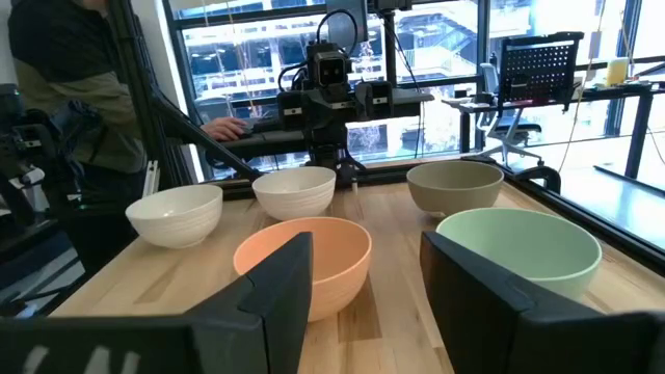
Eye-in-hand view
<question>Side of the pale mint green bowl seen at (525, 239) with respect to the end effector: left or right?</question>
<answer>right</answer>
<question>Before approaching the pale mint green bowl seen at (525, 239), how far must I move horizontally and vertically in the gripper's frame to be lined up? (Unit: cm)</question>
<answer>21 to the right / 14 down</answer>
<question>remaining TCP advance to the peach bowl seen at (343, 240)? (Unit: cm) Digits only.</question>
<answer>27</answer>
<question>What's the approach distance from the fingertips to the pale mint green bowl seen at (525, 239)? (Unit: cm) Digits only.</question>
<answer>25</answer>
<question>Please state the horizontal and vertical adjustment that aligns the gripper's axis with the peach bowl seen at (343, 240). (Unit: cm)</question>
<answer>1 to the left / 15 down</answer>
